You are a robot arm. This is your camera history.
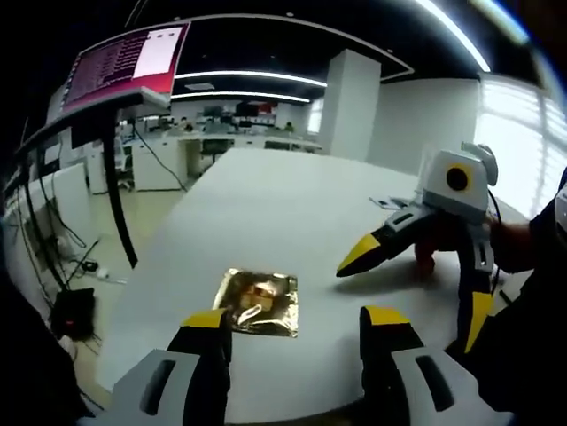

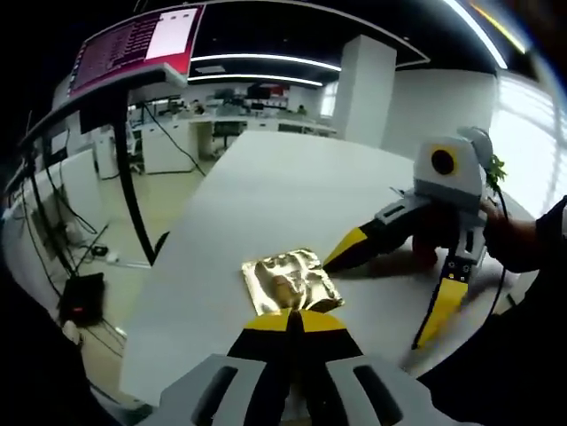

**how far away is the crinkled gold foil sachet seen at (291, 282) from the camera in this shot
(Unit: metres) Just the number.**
0.146

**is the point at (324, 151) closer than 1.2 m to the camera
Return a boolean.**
true

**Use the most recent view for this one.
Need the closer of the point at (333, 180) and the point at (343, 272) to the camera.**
point at (343, 272)

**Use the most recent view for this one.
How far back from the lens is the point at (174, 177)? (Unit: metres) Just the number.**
2.156

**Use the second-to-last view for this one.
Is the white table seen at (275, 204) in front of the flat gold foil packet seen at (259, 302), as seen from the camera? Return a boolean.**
false

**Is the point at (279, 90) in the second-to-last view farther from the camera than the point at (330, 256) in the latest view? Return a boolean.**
true

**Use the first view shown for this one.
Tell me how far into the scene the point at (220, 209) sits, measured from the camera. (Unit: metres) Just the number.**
0.270

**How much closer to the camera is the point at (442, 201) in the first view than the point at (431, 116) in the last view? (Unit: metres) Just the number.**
2.019

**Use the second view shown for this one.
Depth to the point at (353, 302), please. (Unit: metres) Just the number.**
0.137

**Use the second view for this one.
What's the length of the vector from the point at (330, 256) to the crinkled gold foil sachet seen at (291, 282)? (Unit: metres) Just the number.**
0.044

